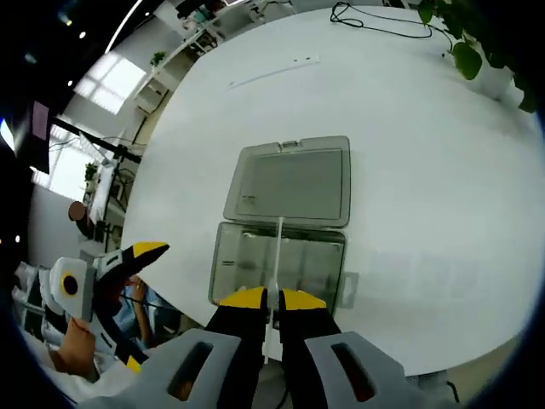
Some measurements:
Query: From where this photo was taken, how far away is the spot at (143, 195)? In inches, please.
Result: About 19.3 inches from the camera.
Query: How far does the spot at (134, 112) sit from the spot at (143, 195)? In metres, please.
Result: I'd say 4.760 metres.
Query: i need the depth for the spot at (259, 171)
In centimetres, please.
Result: Approximately 25.2 centimetres.
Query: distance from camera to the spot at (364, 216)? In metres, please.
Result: 0.195 metres, roughly.
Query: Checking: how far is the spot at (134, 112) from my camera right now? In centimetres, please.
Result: Close to 311.7 centimetres.
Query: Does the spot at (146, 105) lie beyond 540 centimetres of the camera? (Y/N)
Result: N
